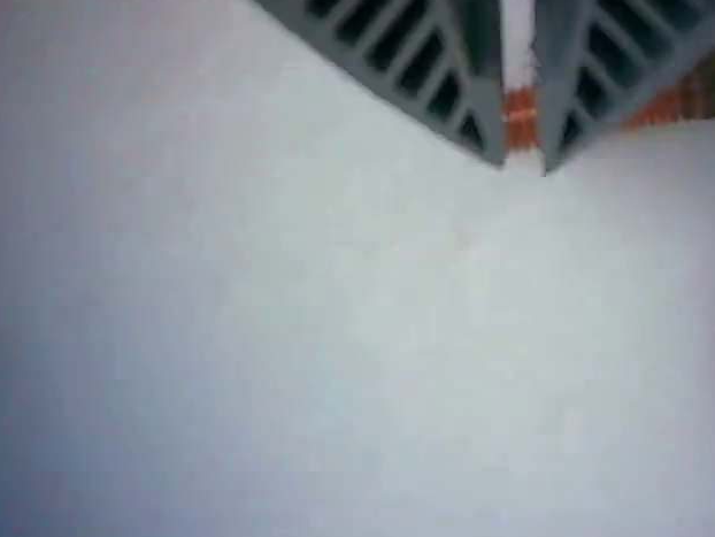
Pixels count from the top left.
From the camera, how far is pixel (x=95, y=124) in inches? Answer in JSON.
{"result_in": 9.1}
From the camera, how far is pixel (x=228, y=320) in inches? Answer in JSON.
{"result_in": 7.4}
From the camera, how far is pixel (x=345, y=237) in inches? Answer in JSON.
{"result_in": 8.0}
